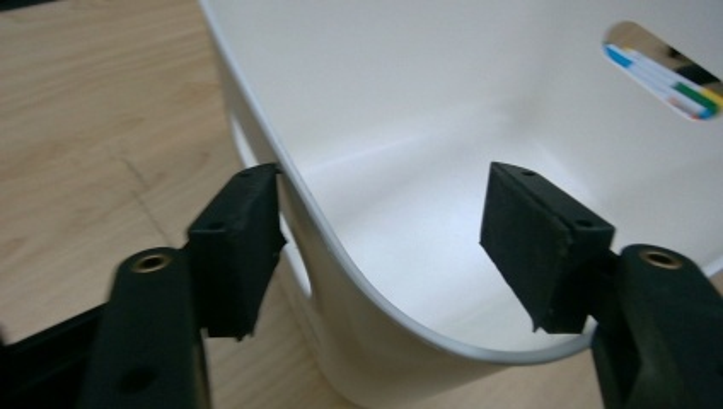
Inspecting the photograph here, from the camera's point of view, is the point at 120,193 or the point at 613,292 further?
the point at 120,193

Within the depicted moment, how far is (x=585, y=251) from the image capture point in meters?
0.073

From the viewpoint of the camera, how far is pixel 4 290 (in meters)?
0.201

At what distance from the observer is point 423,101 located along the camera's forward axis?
28.2cm

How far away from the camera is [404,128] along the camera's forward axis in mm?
285

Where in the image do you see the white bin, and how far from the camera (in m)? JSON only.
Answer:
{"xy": [444, 154], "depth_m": 0.288}

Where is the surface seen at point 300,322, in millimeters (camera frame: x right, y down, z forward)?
(-33, 64, 201)

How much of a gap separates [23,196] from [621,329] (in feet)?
0.999

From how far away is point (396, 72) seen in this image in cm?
25.7

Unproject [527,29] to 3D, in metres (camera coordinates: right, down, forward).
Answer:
(0.129, -0.136, 0.286)

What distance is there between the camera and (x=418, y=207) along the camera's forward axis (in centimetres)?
26.0

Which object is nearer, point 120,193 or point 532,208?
point 532,208

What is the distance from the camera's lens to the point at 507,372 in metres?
0.215

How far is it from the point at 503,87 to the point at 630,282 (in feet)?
0.911

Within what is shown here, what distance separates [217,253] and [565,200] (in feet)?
0.247

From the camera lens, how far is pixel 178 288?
0.205ft

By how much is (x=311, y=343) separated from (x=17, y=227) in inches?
7.42

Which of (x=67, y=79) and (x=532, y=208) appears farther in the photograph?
(x=67, y=79)
